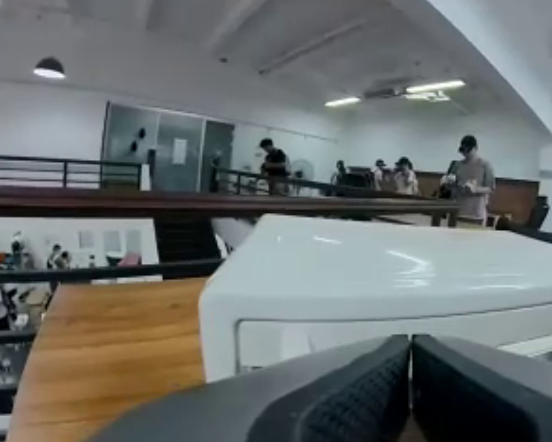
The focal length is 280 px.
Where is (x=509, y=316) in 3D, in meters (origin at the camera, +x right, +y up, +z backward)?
(0.162, -0.078, -0.157)

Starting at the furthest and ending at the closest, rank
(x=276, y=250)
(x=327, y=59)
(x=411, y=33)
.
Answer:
(x=327, y=59) → (x=411, y=33) → (x=276, y=250)

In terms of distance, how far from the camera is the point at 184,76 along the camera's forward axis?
5261mm

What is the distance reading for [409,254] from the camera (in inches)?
9.85

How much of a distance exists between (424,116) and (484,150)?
1.351 metres

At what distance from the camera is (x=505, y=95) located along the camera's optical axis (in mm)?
2013

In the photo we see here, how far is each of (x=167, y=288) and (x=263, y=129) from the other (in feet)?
17.689

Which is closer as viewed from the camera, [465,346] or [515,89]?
[465,346]

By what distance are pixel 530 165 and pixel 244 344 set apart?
16.416 ft

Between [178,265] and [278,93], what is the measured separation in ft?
18.252

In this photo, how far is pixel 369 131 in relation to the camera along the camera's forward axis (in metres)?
5.167

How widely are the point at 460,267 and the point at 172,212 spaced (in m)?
0.898

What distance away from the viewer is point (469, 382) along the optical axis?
62 millimetres

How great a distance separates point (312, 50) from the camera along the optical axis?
4339 millimetres

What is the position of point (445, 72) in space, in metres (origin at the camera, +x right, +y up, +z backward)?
(2.614, 2.514, -3.735)

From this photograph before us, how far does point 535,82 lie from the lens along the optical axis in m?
2.061

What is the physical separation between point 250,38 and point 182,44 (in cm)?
140.0

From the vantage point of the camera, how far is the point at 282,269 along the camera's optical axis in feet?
0.679

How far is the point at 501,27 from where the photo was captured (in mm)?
1620

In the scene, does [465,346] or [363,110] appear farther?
[363,110]

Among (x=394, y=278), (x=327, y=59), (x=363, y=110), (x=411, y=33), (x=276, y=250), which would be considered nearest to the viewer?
(x=394, y=278)

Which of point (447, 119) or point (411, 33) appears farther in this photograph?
point (447, 119)

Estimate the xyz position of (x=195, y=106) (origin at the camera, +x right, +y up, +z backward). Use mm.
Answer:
(-1617, 2096, -5509)
